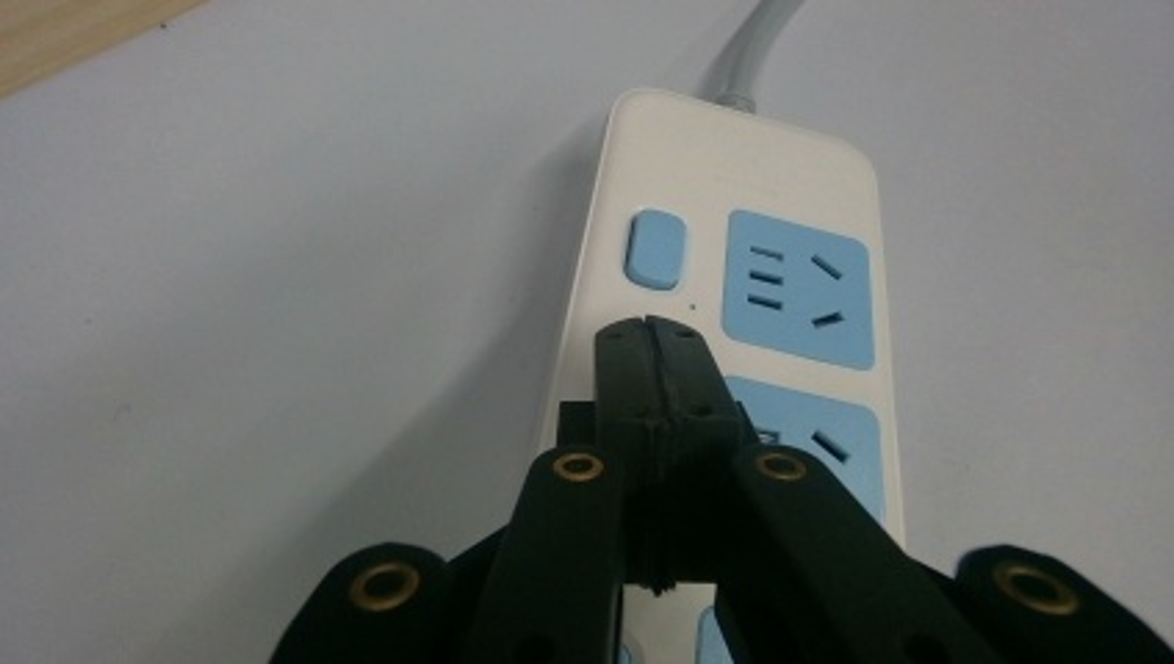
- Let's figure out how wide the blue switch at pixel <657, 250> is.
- 1.1 centimetres
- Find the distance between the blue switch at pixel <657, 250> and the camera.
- 12.7 centimetres
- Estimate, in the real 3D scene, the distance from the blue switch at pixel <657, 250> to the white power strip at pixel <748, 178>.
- 3.4 centimetres
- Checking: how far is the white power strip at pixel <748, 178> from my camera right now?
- 14.2 centimetres
